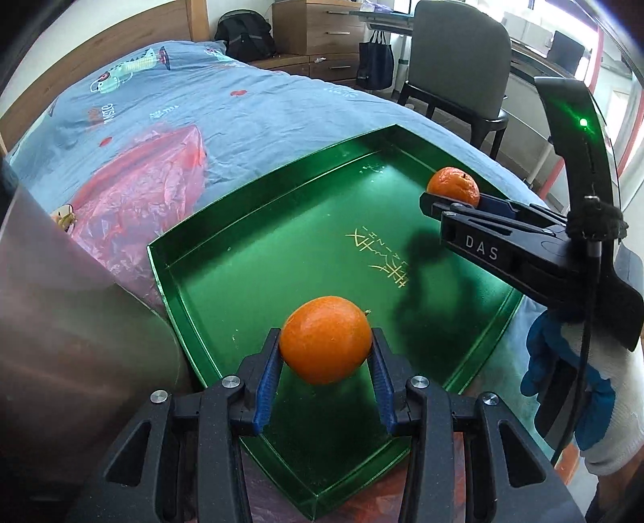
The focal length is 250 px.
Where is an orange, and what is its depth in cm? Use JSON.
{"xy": [325, 338], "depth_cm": 9.6}
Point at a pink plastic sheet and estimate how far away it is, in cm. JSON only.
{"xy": [139, 195], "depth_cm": 21.7}
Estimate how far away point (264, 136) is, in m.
0.29
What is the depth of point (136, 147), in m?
0.29
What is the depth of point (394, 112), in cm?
34.7
